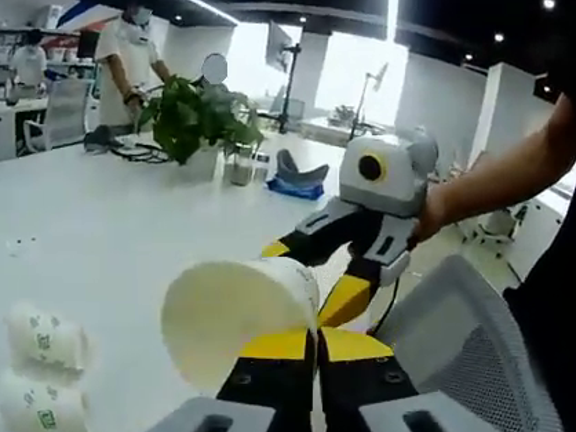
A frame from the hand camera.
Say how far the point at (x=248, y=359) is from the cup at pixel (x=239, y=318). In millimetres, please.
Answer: Roughly 20 millimetres.
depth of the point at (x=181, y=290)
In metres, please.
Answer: Maybe 0.114 metres.
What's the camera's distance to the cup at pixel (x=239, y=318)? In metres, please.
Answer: 0.106 metres.
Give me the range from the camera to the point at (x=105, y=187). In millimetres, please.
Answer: Somewhere near 691 millimetres.
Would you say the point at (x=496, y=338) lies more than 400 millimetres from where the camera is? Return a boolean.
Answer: False
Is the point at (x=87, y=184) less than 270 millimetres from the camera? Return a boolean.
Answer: False
